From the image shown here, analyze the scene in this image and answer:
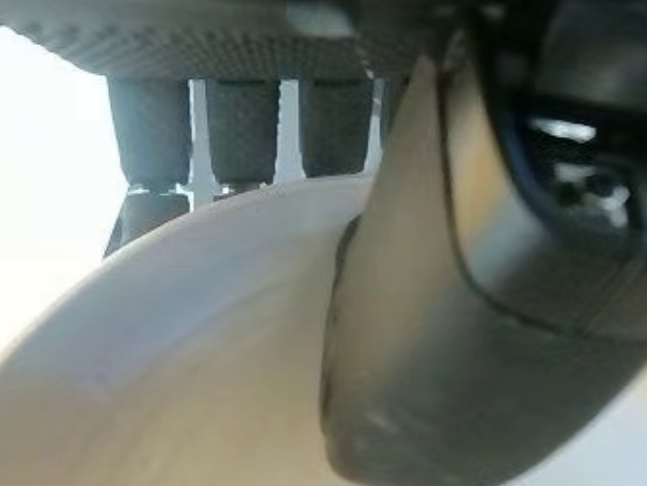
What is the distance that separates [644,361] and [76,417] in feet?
0.26

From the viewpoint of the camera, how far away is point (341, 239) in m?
0.10

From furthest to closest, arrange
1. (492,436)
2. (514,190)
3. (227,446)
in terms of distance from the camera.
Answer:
(227,446)
(492,436)
(514,190)

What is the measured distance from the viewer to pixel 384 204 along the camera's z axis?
67mm

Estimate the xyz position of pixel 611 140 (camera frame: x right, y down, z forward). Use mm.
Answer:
(26, -9, 54)

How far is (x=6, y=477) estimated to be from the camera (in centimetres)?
8.4

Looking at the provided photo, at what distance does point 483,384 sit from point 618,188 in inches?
1.02

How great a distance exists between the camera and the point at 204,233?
96mm

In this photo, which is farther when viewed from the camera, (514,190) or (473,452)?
(473,452)

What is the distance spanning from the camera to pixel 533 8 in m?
0.05

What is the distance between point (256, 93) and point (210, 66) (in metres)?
0.03

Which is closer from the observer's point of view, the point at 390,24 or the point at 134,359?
the point at 390,24

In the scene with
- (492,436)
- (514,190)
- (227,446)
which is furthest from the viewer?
(227,446)

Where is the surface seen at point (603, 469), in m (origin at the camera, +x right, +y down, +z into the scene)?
(0.058, 0.048, 0.125)

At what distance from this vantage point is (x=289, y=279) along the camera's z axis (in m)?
0.10

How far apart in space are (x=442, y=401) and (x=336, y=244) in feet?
0.13

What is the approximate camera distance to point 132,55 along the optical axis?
0.234 feet

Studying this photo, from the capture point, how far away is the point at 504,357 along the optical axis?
0.06m

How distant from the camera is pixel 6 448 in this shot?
0.276 ft

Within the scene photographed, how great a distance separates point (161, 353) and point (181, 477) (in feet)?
0.07

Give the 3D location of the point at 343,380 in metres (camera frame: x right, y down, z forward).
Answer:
(0.003, 0.020, 0.083)

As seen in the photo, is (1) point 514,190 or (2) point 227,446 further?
(2) point 227,446
